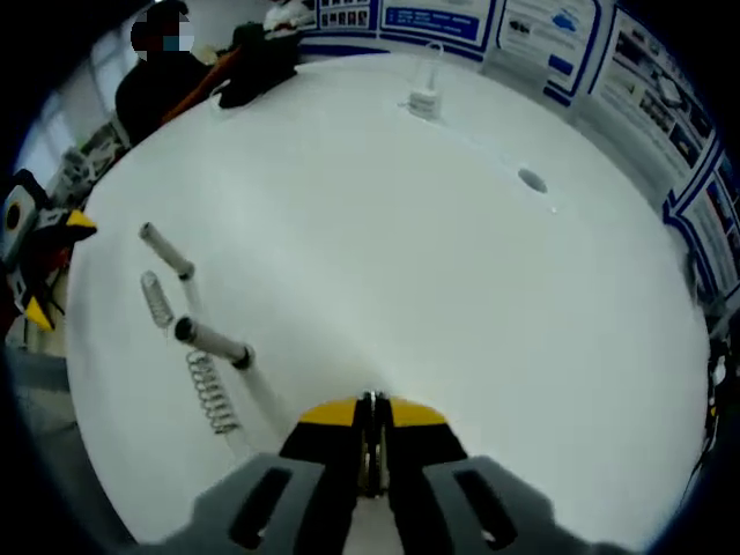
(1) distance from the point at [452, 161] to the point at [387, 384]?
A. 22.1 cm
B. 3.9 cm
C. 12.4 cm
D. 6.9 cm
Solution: A
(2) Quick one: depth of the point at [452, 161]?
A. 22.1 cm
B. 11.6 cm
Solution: A
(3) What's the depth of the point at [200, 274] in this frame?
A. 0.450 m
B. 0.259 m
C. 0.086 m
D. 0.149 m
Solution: D
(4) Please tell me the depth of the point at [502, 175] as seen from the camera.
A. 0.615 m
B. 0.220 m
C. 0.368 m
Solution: B
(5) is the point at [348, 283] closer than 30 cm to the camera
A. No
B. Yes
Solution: B
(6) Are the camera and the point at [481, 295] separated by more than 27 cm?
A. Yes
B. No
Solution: B
